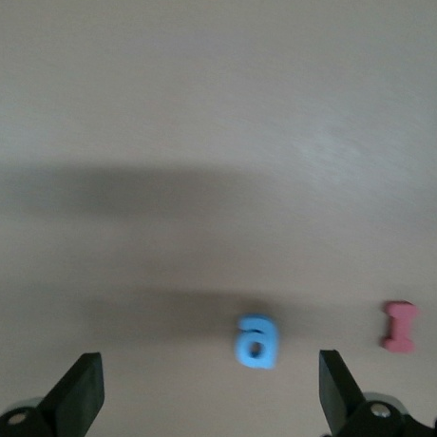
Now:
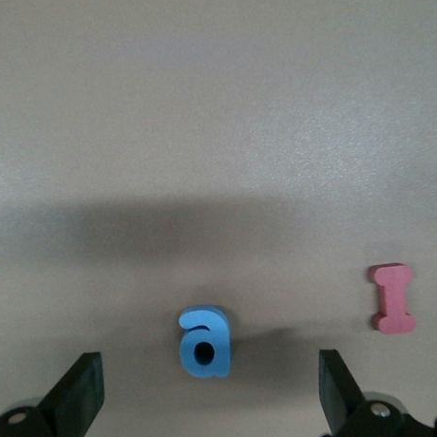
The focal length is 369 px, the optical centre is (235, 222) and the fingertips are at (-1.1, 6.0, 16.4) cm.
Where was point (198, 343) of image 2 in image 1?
[253, 342]
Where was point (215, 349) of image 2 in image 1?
[266, 347]
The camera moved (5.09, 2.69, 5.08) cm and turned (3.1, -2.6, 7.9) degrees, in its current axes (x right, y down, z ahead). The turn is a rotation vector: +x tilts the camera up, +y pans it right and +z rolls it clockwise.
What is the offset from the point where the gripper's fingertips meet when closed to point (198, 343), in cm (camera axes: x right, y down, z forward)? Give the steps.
Same point in image 1: (253, 342)
Lens distortion: small
Without the rotation = (253, 342) rotated by (-3.1, 2.6, -7.9) degrees = (288, 360)
Disparity in x = 288 - 198 = 90 px
Pixels from centre = 288 - 235 = 53 px
Depth = (focal length * move right - pixels from centre * move ahead) / disparity = (369 * 5.09 - 53 * 5.08) / 90 = (1878.21 - 269.24) / 90 = 1608.97 / 90 = 17.9 cm
Right of the camera = (x - centre x) * depth / focal length = (198 - 235) * 17.9 / 369 = -1.8 cm
Down from the camera = (y - centre y) * depth / focal length = (343 - 222) * 17.9 / 369 = 5.9 cm
From the fingertips = (right, down, depth) - fingertips = (-1.8, 5.9, 17.9) - (-1.1, 6.0, 16.4) = (-0.7, -0.1, 1.5) cm
Between the fingers? no
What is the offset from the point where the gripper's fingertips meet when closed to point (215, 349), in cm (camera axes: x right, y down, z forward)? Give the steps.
Same point in image 1: (266, 347)
Lens distortion: small
Without the rotation = (266, 347) rotated by (-3.1, 2.6, -7.9) degrees = (302, 364)
Disparity in x = 302 - 215 = 87 px
Pixels from centre = 302 - 235 = 67 px
Depth = (focal length * move right - pixels from centre * move ahead) / disparity = (369 * 5.09 - 67 * 5.08) / 87 = (1878.21 - 340.36) / 87 = 1537.85 / 87 = 17.7 cm
Right of the camera = (x - centre x) * depth / focal length = (215 - 235) * 17.7 / 369 = -1.0 cm
Down from the camera = (y - centre y) * depth / focal length = (349 - 222) * 17.7 / 369 = 6.1 cm
From the fingertips = (right, down, depth) - fingertips = (-1.0, 6.1, 17.7) - (-1.1, 6.0, 16.4) = (0.1, 0.1, 1.3) cm
Between the fingers? maybe
